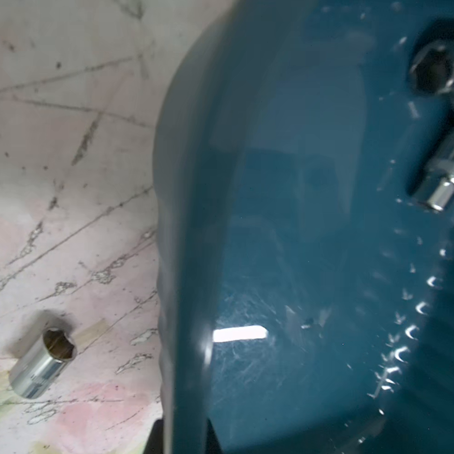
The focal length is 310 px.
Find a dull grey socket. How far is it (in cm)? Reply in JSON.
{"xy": [50, 353], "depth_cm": 12.8}
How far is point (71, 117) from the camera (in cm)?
9.8
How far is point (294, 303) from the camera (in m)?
0.140
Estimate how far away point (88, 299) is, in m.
0.138
